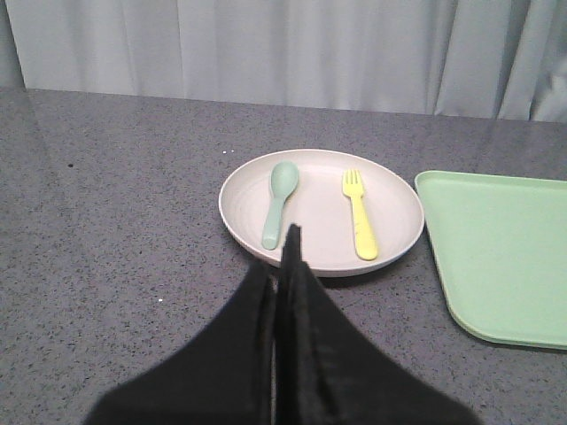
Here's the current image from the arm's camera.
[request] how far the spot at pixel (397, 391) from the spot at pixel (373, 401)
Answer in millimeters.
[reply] 5 millimetres
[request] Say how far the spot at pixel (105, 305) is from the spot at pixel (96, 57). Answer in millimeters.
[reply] 522 millimetres
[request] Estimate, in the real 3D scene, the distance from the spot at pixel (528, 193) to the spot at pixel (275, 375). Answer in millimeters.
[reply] 567 millimetres
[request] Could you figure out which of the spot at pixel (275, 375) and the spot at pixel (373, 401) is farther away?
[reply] the spot at pixel (275, 375)
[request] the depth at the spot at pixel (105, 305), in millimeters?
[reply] 390 millimetres
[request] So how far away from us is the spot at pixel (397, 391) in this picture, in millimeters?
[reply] 63 millimetres
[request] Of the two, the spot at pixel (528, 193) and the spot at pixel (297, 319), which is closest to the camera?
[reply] the spot at pixel (297, 319)
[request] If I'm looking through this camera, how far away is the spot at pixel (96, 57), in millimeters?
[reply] 757 millimetres
